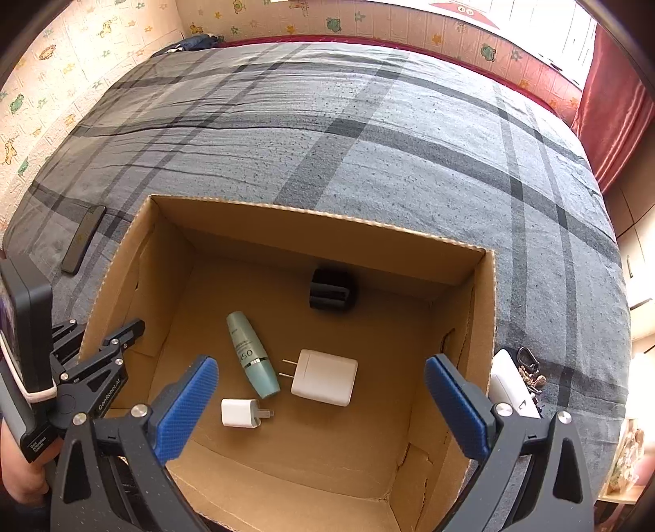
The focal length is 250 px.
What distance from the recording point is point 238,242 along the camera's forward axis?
234 mm

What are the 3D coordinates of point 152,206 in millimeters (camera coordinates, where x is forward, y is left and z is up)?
(197, 166, 75)

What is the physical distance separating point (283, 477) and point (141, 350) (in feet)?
0.644

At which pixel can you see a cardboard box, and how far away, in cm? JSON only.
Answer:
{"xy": [319, 229], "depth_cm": 17.5}

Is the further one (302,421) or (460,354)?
(302,421)

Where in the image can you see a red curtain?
[613,118]

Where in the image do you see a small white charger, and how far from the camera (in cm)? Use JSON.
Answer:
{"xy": [239, 413], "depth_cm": 19.0}

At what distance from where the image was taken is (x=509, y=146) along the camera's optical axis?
35.5cm

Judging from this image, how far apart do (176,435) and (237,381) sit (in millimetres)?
173

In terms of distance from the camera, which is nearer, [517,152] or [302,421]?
[302,421]

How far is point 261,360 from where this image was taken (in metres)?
0.210

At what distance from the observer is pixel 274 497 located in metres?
0.179

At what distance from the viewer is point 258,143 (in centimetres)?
36.8

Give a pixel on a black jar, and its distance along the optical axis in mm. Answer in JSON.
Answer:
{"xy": [331, 288], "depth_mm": 225}

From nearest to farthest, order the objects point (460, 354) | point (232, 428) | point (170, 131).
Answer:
point (460, 354) < point (232, 428) < point (170, 131)

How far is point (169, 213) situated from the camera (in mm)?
210

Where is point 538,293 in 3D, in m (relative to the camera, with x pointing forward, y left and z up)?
(0.243, -0.285, -0.012)

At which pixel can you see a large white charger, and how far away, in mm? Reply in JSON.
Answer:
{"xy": [323, 382], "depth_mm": 200}

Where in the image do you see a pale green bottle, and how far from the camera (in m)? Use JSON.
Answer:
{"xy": [250, 356], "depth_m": 0.212}

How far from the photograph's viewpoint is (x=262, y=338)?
0.799ft

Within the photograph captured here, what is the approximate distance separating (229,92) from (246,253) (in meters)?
0.527

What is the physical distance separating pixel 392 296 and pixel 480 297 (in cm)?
11.1

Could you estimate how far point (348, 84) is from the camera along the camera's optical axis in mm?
438
